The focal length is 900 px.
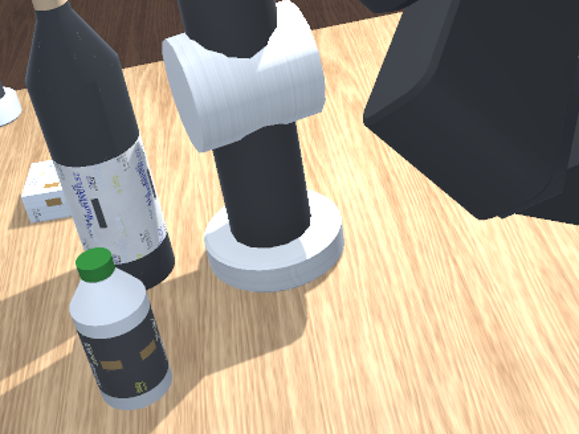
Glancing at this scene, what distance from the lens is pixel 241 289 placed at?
34.60 inches

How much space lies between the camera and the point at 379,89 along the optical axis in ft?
0.762

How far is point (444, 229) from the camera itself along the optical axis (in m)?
0.918

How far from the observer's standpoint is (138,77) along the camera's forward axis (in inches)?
52.48

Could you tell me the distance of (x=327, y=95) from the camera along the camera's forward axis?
118.9 centimetres

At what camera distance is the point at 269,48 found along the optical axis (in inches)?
30.37

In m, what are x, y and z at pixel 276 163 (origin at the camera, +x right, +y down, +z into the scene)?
(-0.012, -0.049, 0.828)

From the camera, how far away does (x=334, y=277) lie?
2.891 ft

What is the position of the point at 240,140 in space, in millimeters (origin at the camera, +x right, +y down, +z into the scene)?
(-44, -68, 810)

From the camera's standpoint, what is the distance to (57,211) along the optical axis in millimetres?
1038

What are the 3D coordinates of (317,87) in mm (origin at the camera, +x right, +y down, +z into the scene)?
(23, -111, 792)

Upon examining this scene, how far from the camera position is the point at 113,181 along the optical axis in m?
0.833
